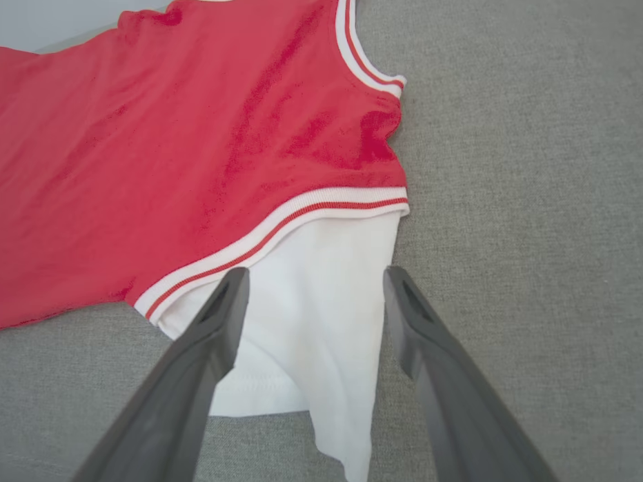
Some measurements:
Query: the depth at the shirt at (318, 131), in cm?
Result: 19.1 centimetres
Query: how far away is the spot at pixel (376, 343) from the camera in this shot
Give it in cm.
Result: 14.3 centimetres
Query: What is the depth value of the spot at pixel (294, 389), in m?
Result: 0.153 metres
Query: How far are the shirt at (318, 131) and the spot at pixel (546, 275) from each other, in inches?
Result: 5.3 inches
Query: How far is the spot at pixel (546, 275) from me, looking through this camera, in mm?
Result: 145 millimetres
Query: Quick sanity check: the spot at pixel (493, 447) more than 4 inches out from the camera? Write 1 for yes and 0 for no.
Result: 0
